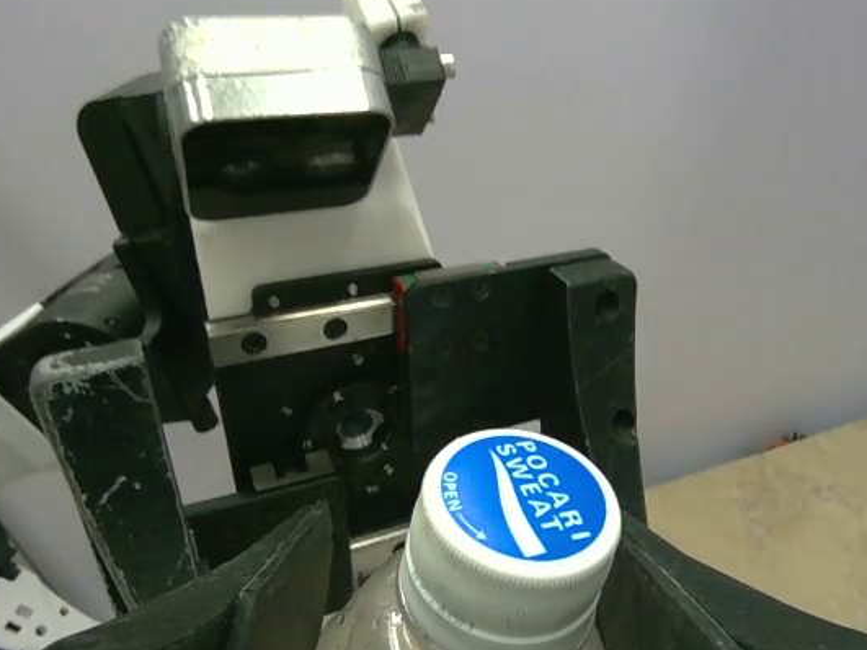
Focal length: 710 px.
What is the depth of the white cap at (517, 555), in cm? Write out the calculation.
Actual span ≈ 2.8 cm
Opposite edges: (411, 521), (602, 582)
Span in pixels = sqrt((602 - 411)^2 + (582 - 521)^2) = 201 px
Depth = focal length * actual span / span in pixels = 710 * 2.8 / 201 = 9.9 cm
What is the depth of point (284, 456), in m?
0.194
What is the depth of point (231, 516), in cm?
17.7
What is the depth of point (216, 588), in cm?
9.1
